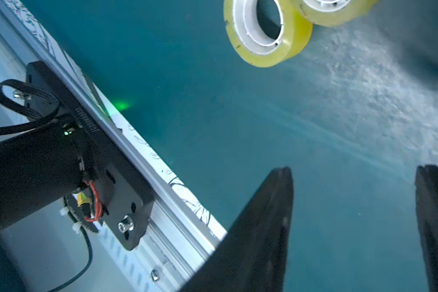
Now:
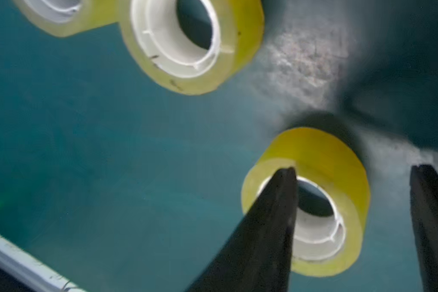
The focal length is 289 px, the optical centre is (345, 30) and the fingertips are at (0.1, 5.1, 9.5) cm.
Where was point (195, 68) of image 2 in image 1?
[321, 5]
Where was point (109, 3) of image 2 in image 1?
out of view
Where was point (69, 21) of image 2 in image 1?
out of view
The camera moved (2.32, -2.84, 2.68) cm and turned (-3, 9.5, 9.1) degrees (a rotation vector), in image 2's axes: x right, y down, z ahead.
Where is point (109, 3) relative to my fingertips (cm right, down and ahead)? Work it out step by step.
Same point in image 1: out of view, so can't triangulate
Estimated depth ≈ 11.4 cm
Right of the camera = (x - centre x) · depth / focal length = (109 - 345) · 11.4 / 289 = -9.3 cm
Down from the camera = (y - centre y) · depth / focal length = (3 - 30) · 11.4 / 289 = -1.1 cm
Offset = (right, down, depth) - fingertips = (-9.3, -1.1, 11.4) - (0.1, 5.1, 9.5) = (-9.4, -6.2, 1.9) cm
Would the fingertips close on that exact spot? no
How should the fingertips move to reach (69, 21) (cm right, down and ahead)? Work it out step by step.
Same point in image 1: out of view, so can't triangulate
Estimated depth ≈ 11.2 cm
Right of the camera = (x - centre x) · depth / focal length = (69 - 345) · 11.2 / 289 = -10.7 cm
Down from the camera = (y - centre y) · depth / focal length = (21 - 30) · 11.2 / 289 = -0.3 cm
Offset = (right, down, depth) - fingertips = (-10.7, -0.3, 11.2) - (0.1, 5.1, 9.5) = (-10.8, -5.4, 1.7) cm
Would the fingertips close on that exact spot? no
